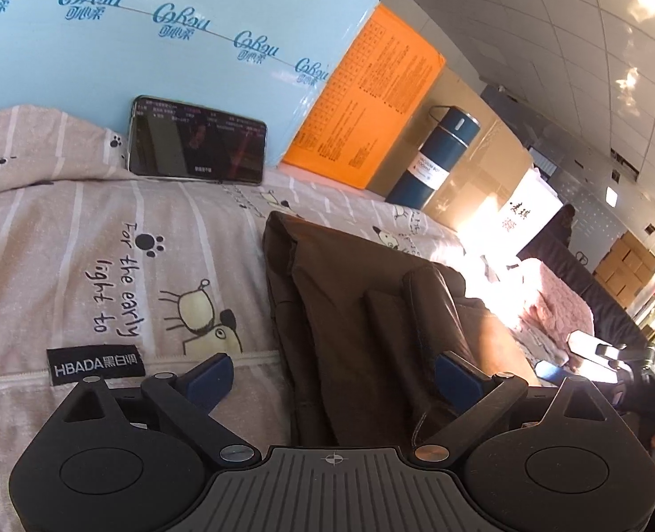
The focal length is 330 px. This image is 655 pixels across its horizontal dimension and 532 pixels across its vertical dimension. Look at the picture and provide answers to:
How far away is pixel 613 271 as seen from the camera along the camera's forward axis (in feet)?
9.519

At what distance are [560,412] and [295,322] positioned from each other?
14.6cm

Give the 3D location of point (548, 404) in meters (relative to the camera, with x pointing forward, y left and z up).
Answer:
(0.077, -0.066, -0.041)

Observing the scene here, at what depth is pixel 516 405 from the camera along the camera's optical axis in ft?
0.250

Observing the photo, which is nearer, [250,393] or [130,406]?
[130,406]

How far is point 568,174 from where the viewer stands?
4.915 meters

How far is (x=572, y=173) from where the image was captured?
15.563 ft

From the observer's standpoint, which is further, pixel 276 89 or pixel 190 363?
pixel 276 89

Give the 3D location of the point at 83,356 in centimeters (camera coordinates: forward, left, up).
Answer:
(11.0, 10.5, -3.8)

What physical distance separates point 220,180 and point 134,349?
230mm

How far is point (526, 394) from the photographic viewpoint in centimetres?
8.0

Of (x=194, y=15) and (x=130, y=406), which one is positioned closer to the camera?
(x=130, y=406)

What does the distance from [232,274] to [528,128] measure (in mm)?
6558

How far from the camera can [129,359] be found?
0.414 feet

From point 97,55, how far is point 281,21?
0.183 metres

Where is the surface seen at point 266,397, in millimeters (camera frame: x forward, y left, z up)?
(157, 31, -66)

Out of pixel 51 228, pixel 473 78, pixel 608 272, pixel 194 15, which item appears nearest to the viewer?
pixel 51 228

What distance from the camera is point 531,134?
4998 mm

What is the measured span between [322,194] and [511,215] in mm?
720

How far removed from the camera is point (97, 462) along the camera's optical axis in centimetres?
4.7

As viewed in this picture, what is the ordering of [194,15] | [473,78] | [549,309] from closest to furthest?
[194,15], [549,309], [473,78]

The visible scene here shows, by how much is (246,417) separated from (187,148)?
251mm

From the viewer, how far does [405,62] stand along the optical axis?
446 millimetres
